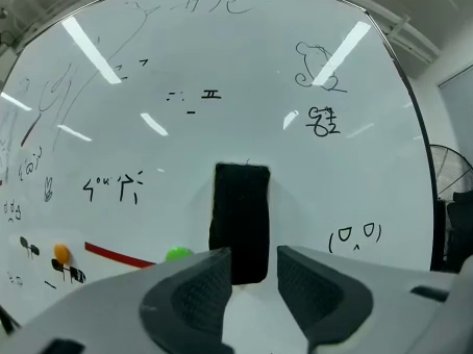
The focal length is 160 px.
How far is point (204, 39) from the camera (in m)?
0.194
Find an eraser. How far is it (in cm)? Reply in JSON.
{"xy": [242, 220], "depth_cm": 13.0}
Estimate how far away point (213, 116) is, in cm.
17.7
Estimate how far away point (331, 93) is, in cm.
20.6
